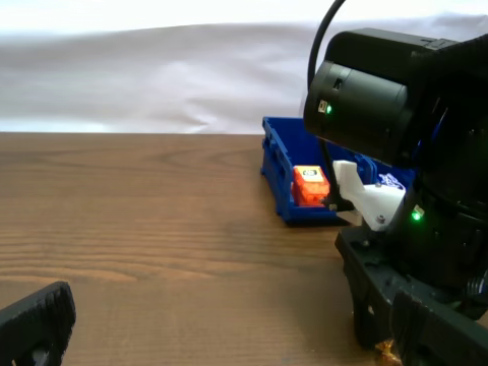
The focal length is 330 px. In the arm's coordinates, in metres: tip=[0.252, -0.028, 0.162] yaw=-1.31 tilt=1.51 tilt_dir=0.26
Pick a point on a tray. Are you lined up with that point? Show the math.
Tray: at (279, 174)
Spot straight below the gripper: below the image
Error right in the image ≈ 0.056 m
Error up in the image ≈ 0.302 m
Image right, in the arm's axes = (cos(yaw), sin(yaw)) = (cos(-1.31), sin(-1.31)) = (0.258, -0.966)
Image up, in the arm's axes = (-sin(yaw), cos(yaw)) = (0.966, 0.258)
Move = error right × image right + error up × image up = 0.056 × (0.258, -0.966) + 0.302 × (0.966, 0.258) = (0.306, 0.024) m
New position = tip + move = (0.252, -0.028) + (0.306, 0.024) = (0.558, -0.004) m
Length of the move = √(0.306² + 0.024²) = 0.307 m
Lined up (within 0.02 m)? 0.307 ≥ 0.02, so no
